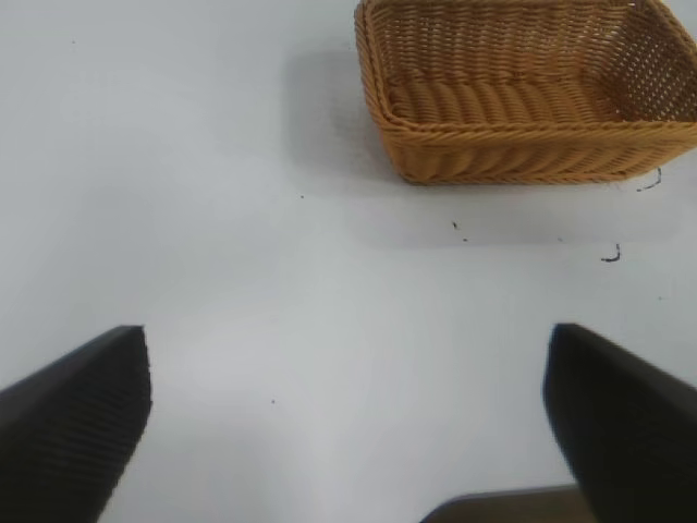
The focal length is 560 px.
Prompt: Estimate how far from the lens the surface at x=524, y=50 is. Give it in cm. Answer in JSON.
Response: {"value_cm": 45.0}

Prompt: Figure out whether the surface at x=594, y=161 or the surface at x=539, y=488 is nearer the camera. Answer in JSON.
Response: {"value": "surface at x=539, y=488"}

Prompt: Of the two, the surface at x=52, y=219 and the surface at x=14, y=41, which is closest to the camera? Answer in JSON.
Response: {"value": "surface at x=52, y=219"}

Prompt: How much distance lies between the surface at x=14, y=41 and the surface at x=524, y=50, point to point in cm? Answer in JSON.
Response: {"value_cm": 40.9}

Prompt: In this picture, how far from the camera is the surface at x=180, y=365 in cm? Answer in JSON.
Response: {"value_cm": 31.0}

